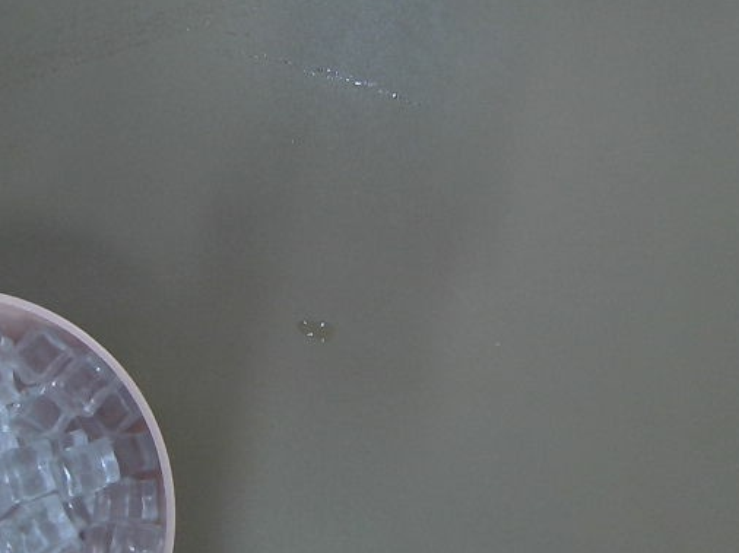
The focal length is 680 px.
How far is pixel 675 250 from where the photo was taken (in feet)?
1.410

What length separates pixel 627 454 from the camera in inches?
16.21

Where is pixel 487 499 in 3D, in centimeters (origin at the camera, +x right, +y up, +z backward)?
(6.9, -13.1, -39.9)

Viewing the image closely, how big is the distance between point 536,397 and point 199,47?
29.5 centimetres

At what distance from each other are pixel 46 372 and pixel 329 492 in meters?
0.169

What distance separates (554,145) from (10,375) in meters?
0.335

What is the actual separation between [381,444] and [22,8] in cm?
33.8

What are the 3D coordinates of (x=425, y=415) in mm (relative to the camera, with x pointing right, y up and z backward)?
(33, -82, -400)

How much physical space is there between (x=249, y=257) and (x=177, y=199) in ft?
0.180

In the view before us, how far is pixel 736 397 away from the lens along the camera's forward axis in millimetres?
424

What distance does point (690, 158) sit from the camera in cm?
43.8

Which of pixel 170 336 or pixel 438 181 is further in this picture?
pixel 438 181

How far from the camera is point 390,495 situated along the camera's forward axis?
0.392 meters

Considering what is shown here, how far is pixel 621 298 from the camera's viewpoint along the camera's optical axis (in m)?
0.422

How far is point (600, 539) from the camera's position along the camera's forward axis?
1.326 feet

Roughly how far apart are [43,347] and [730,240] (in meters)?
0.406

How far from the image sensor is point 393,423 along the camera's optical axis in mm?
397

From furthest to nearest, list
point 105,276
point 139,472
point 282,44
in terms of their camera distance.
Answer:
point 282,44 > point 105,276 > point 139,472

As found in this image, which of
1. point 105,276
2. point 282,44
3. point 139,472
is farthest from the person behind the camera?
point 282,44

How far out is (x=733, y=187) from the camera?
1.441 feet

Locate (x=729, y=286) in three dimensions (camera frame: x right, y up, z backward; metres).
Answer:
(0.224, -0.006, -0.431)

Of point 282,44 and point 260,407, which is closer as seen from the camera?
point 260,407

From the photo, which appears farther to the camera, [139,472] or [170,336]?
[170,336]
